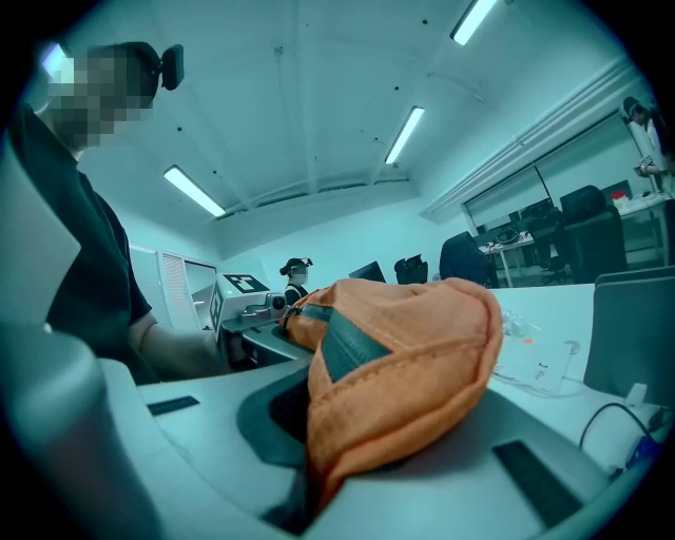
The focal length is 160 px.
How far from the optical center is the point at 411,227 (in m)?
3.265

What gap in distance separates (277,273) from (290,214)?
125.8 cm

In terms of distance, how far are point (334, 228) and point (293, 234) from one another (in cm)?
83.1

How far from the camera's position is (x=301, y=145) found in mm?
2108

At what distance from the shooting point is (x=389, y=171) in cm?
328.6

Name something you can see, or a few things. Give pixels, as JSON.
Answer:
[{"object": "backpack", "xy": [411, 359]}]

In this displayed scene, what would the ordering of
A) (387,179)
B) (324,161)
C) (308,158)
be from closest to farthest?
(308,158)
(324,161)
(387,179)

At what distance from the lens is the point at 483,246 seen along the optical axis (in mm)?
2224

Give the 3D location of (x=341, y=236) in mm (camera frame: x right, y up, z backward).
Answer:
(24, 702, -3104)

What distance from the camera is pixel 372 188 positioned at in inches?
133.28

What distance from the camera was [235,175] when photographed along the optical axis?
214.5 cm

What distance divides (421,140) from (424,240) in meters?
2.094

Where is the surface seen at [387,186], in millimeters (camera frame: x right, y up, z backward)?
(1129, 2045, -3432)

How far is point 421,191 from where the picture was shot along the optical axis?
335.1cm

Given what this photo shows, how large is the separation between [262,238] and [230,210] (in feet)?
2.777

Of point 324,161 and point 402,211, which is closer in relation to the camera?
point 324,161

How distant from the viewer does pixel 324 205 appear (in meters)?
3.213

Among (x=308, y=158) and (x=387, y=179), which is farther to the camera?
(x=387, y=179)
